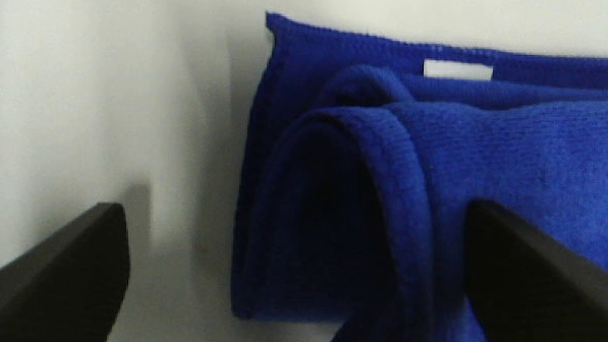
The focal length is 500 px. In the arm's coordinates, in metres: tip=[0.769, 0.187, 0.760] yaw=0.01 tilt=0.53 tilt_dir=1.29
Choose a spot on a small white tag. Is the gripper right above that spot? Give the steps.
Small white tag: at (457, 68)
Going straight down, the gripper lands at: (282, 230)
Error right in the picture: about 0.065 m
Error up in the picture: about 0.053 m
Picture right, in the arm's axes = (cos(yaw), sin(yaw)) = (cos(0.01), sin(0.01)) = (1.000, 0.010)
Picture up, in the arm's axes = (-sin(yaw), cos(yaw)) = (-0.010, 1.000)
Move = error right * picture right + error up * picture up = 0.065 * (1.000, 0.010) + 0.053 * (-0.010, 1.000) = (0.064, 0.054) m
Target = tip + move = (0.769, 0.187) + (0.064, 0.054) = (0.833, 0.241) m
Length of the move = sqrt(0.064^2 + 0.054^2) = 0.084 m
Lined up (within 0.02 m)? 0.084 >= 0.02, so no
